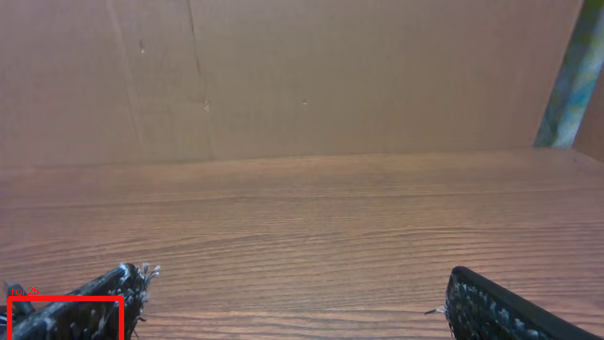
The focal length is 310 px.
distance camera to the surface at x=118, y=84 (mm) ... 581
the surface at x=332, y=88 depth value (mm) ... 584
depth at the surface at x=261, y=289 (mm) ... 326
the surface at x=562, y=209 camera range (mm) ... 429
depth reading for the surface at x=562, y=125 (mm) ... 614
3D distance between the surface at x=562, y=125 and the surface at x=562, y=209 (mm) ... 285
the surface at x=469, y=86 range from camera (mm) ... 582
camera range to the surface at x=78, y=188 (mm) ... 552
